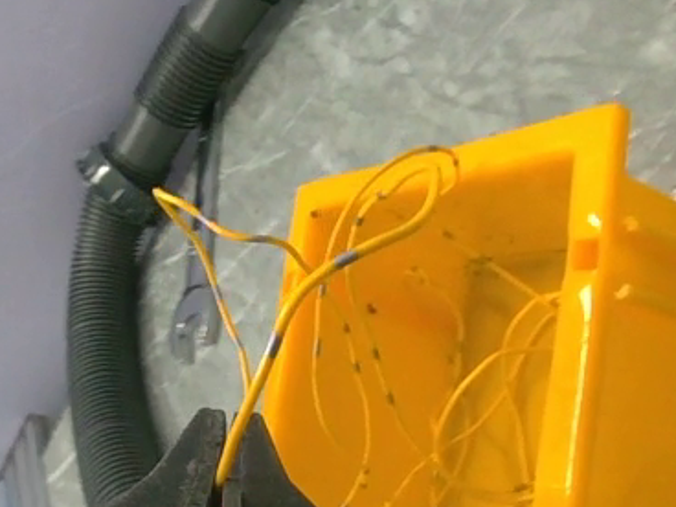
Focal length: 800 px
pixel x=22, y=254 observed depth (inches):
22.7
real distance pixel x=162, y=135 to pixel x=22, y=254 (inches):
6.3
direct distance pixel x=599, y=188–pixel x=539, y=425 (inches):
4.3
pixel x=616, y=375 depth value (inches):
6.9
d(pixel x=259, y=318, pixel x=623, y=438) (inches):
10.4
